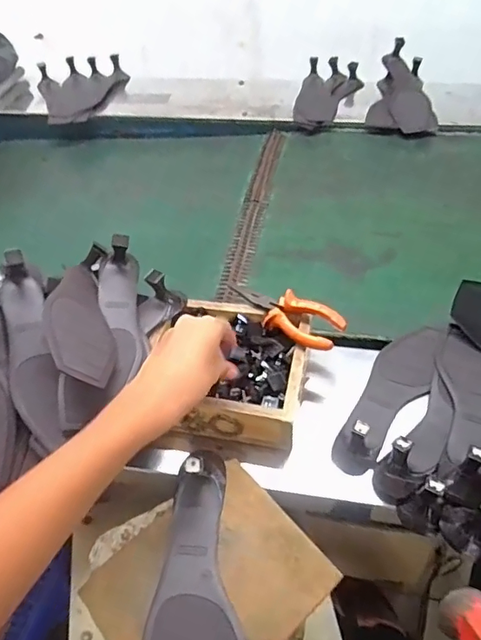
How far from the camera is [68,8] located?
6.249 ft

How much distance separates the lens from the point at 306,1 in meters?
2.154

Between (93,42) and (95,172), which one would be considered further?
(93,42)

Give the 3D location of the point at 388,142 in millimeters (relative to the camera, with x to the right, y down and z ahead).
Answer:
(292, -351, 974)

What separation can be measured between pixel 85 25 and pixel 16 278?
1.821 metres

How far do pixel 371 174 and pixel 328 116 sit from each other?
20.2cm

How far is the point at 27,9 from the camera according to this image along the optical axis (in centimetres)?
188.1

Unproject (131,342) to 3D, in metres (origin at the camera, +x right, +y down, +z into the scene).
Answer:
(-0.122, 0.025, 0.551)

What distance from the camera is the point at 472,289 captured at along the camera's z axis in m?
0.586

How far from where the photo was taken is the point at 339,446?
1.730 ft

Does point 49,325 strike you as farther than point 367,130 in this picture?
No

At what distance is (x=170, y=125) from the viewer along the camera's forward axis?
1.075m

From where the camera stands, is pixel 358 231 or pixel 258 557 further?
pixel 358 231

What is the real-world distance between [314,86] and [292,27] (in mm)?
1394

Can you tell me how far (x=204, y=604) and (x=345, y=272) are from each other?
50.5 cm

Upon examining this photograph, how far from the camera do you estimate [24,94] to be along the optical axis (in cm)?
121.7

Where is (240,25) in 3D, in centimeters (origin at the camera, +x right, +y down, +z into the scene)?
(0.2, -120.5, 201.6)

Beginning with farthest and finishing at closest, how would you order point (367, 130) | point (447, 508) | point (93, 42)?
point (93, 42), point (367, 130), point (447, 508)

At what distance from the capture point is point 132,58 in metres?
2.022

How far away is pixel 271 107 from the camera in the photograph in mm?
1086

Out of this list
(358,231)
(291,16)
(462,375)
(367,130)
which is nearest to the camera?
(462,375)

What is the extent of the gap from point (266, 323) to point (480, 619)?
0.341 metres

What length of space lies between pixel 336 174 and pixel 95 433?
0.696 meters
